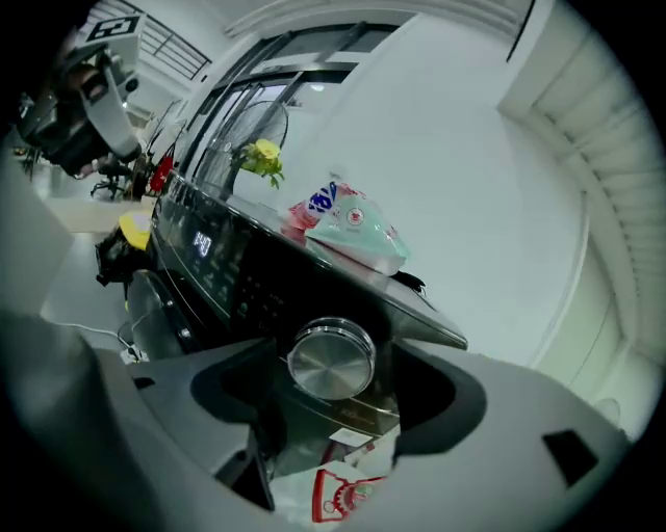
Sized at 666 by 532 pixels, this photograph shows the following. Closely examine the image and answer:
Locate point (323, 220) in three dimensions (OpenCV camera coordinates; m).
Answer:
(-0.013, -0.065, 0.233)

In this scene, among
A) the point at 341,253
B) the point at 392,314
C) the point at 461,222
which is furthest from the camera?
the point at 461,222

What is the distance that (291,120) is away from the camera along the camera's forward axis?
0.989m

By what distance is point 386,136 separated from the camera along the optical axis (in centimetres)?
80.1

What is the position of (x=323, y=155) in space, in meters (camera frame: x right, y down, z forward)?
(-0.058, -0.719, 0.920)

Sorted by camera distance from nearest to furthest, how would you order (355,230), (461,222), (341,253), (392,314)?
(392,314) → (355,230) → (341,253) → (461,222)

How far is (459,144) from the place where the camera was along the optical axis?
67.5 cm

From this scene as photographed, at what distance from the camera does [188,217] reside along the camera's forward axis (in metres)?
0.161

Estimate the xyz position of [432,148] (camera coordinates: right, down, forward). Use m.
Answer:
(0.612, -0.704, 0.730)

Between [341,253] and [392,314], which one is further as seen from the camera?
[341,253]

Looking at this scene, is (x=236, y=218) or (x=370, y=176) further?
(x=370, y=176)

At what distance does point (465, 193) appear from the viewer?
2.296ft

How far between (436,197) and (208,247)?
100.9 centimetres

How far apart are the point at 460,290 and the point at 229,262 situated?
3.399 ft

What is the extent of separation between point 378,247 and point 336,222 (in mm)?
70

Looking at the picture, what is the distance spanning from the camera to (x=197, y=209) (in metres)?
0.156

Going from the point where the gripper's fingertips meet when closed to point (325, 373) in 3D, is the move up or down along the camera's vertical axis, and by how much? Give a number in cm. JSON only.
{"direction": "down", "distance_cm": 2.7}

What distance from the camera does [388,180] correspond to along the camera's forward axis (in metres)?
0.821

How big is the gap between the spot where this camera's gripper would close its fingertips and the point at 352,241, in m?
0.145

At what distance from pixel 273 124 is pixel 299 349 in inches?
84.16

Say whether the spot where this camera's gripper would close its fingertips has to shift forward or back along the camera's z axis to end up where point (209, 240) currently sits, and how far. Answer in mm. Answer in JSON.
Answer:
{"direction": "forward", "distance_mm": 39}

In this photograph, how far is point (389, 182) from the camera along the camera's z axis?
0.820 meters

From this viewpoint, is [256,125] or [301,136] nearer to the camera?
[301,136]

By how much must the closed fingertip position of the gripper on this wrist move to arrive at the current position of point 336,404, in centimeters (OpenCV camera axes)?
(1.1, 7.9, 1.1)

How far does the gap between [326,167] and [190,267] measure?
99.7 centimetres

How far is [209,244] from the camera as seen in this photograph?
0.476 ft

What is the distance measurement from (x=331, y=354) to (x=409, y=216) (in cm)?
88.6
